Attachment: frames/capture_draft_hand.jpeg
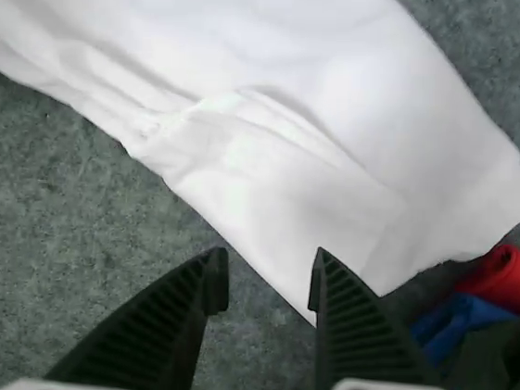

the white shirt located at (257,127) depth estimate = 19.8 cm.
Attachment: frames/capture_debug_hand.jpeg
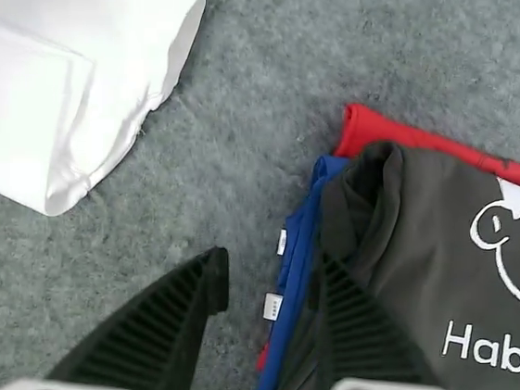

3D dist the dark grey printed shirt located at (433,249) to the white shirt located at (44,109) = 20.6 cm.
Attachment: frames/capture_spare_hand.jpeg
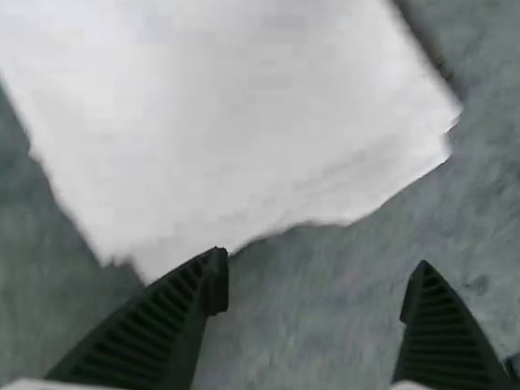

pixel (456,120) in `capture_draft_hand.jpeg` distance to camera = 20.9 cm.
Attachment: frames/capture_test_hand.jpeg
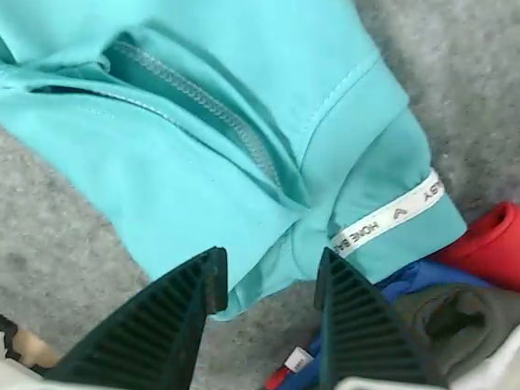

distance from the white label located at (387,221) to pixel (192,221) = 8.2 cm.
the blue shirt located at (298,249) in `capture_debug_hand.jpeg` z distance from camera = 21.4 cm.
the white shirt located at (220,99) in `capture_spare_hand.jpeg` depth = 21.9 cm.
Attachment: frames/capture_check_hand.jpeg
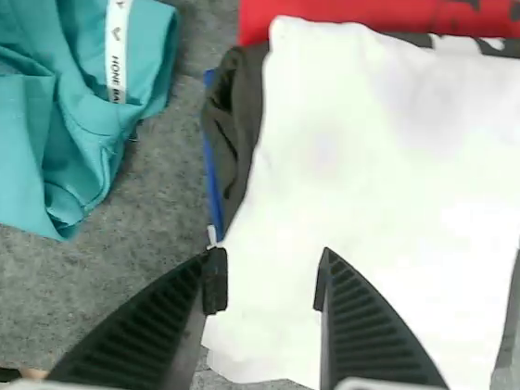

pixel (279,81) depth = 15.8 cm.
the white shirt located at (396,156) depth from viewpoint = 17.9 cm.
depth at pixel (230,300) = 17.3 cm.
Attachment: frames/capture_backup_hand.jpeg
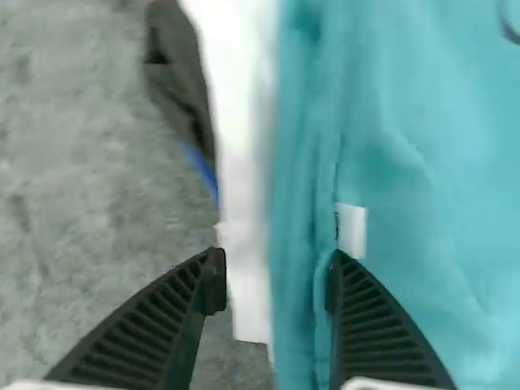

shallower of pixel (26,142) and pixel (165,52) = Pixel (165,52).
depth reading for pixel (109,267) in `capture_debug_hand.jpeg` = 22.6 cm.
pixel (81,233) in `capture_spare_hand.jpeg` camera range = 21.5 cm.
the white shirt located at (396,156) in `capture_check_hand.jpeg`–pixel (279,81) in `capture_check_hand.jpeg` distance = 6.1 cm.
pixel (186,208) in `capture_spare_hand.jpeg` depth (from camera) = 22.1 cm.
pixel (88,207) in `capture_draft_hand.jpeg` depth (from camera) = 19.9 cm.
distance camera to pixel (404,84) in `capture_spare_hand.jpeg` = 23.2 cm.
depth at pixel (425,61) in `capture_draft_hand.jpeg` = 20.3 cm.
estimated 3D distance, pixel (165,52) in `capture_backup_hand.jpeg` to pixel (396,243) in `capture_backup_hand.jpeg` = 10.6 cm.
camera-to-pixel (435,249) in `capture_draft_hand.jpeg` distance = 22.1 cm.
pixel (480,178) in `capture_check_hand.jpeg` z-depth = 18.9 cm.
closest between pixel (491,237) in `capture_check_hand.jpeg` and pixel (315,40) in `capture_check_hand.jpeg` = Pixel (315,40) in `capture_check_hand.jpeg`.
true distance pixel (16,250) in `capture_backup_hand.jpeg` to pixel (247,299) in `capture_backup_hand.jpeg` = 12.5 cm.
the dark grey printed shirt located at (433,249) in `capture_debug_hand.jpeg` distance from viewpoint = 21.7 cm.
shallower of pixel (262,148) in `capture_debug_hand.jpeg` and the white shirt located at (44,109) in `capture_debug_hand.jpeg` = The white shirt located at (44,109) in `capture_debug_hand.jpeg`.
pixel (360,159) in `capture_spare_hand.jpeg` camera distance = 23.2 cm.
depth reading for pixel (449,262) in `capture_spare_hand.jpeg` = 24.5 cm.
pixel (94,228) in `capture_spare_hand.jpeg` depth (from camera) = 21.5 cm.
